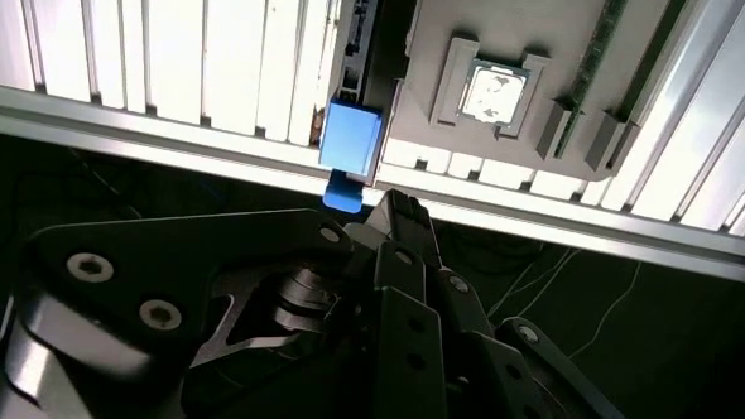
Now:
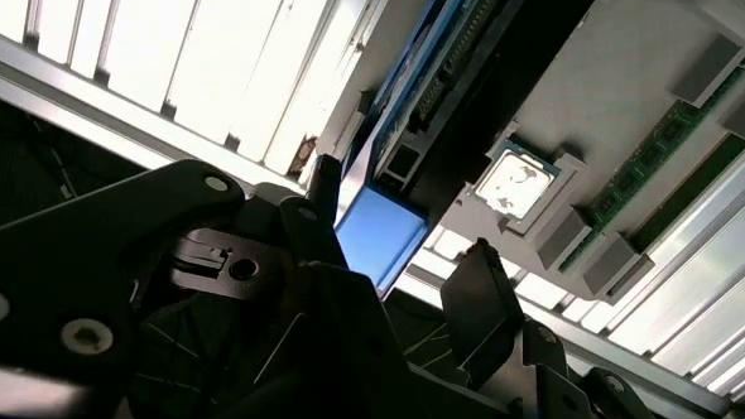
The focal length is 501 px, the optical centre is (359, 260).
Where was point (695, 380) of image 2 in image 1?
[732, 231]
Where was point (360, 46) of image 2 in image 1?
[335, 21]
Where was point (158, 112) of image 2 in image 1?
[198, 124]
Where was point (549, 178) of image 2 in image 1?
[522, 80]
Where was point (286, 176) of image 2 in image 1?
[309, 146]
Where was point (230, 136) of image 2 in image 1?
[257, 128]
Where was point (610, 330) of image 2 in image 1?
[631, 204]
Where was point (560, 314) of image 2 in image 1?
[578, 202]
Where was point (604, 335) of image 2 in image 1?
[626, 210]
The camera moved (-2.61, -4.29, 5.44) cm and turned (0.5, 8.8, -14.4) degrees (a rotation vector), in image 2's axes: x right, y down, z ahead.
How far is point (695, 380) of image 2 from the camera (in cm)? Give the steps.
Same point in image 1: (732, 231)
Lens distortion: small
Corrected for the turn = (732, 231) rotated by (-0.5, -8.8, 14.4) degrees = (620, 314)
Parallax in x = 620 − 695 = -75 px
Pixels from centre = 620 − 359 = 261 px
Depth = (focal length × move right − pixels from centre × move ahead) / parallax = (501 × (-2.61) − 261 × 5.44) / (-75) = (-1307.61 − 1419.84) / (-75) = -2727.45 / (-75) = 36.4 cm
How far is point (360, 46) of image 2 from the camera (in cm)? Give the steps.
Same point in image 1: (335, 21)
Lens distortion: small
Corrected for the turn = (335, 21) rotated by (-0.5, -8.8, 14.4) degrees = (318, 16)
Parallax in x = 318 − 360 = -42 px
Pixels from centre = 318 − 359 = -41 px
Depth = (focal length × move right − pixels from centre × move ahead) / parallax = (501 × (-2.61) − (-41) × 5.44) / (-42) = (-1307.61 − (-223.04)) / (-42) = -1084.57 / (-42) = 25.8 cm
